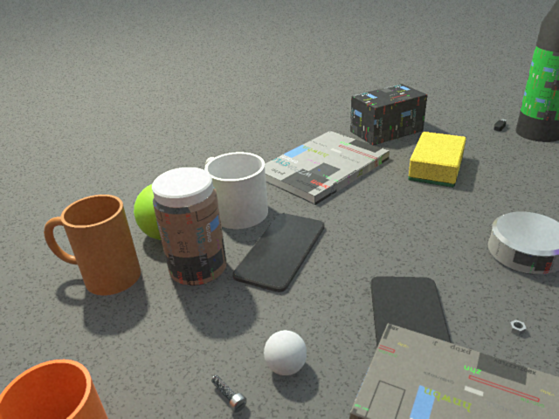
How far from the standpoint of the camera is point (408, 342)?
0.863ft

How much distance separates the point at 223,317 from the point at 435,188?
1.245ft

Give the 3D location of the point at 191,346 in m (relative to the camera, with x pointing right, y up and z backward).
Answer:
(-0.088, -0.138, -0.479)

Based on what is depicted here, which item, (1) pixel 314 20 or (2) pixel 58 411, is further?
(1) pixel 314 20

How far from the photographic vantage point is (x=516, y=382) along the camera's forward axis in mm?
238

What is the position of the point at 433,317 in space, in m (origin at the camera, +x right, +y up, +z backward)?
(0.157, -0.110, -0.485)

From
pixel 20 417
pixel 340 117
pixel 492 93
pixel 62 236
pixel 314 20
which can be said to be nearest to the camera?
pixel 20 417

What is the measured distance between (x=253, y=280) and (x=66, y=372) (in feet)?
0.731

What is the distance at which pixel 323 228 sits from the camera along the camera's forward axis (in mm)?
631

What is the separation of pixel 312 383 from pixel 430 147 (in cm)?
44.3

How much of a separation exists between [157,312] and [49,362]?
0.157m

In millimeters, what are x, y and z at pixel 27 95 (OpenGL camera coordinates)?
(-613, 277, -1160)

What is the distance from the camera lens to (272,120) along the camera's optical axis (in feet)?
3.121

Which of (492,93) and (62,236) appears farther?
(492,93)

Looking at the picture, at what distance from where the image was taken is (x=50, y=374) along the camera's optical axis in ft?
1.237

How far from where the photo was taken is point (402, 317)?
1.598ft

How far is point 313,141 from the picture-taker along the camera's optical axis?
82.5 cm

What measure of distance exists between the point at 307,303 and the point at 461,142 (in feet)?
1.305

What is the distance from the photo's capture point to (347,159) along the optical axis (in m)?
0.765

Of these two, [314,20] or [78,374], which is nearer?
[78,374]

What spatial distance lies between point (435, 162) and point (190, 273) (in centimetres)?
39.1

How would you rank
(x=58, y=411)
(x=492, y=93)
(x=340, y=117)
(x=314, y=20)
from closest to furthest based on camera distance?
(x=58, y=411), (x=340, y=117), (x=492, y=93), (x=314, y=20)

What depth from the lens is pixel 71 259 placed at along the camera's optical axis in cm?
56.6
